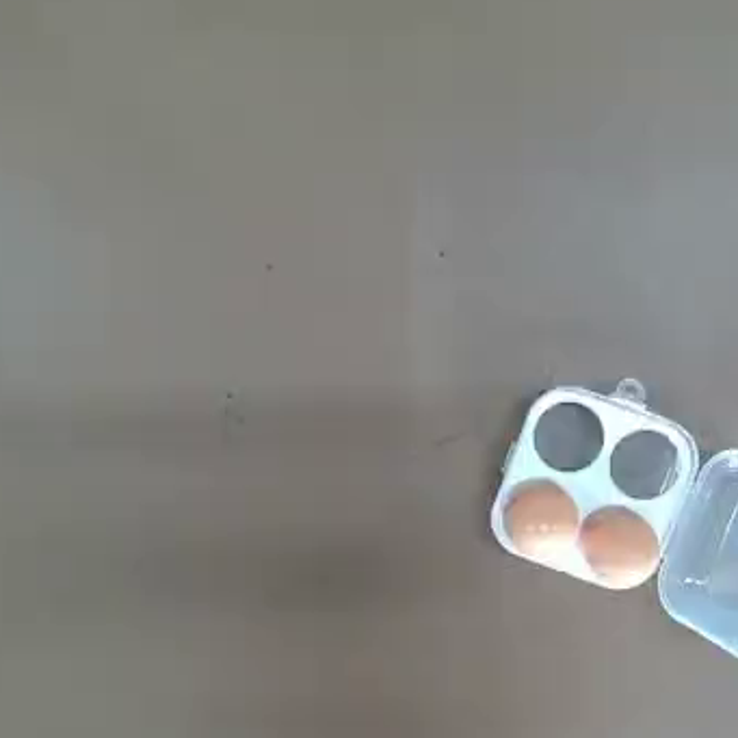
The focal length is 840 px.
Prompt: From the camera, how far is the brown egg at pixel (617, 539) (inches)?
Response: Judging by eye, the brown egg at pixel (617, 539) is 18 inches from the camera.

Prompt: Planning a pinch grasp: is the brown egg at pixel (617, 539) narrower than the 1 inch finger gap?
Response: no

